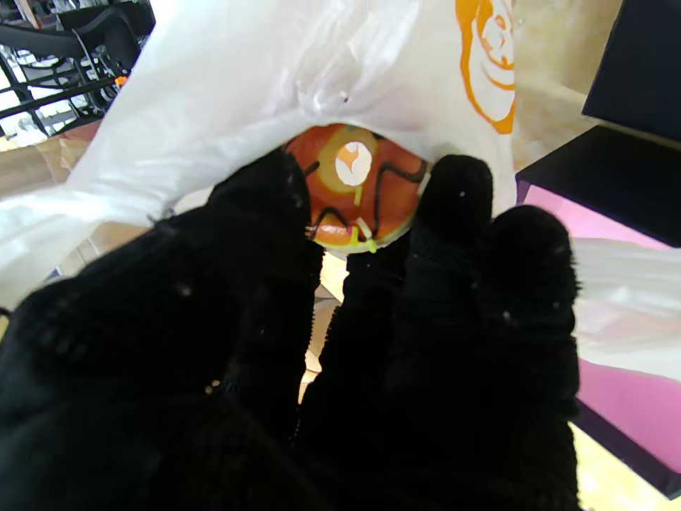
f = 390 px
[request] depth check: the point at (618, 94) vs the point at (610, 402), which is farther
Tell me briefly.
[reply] Probably the point at (610, 402).
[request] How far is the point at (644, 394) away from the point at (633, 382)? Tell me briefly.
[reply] ~0.8 cm
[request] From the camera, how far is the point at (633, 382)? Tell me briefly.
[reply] It's roughly 24.4 cm from the lens.
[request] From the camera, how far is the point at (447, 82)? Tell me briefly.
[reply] It's roughly 12.1 cm from the lens.
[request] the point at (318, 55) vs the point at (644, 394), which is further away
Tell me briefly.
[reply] The point at (644, 394) is the more distant one.
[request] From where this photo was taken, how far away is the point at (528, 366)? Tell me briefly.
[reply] Roughly 9.2 cm from the viewpoint.
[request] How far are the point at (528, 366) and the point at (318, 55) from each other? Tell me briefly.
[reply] About 10.0 cm.
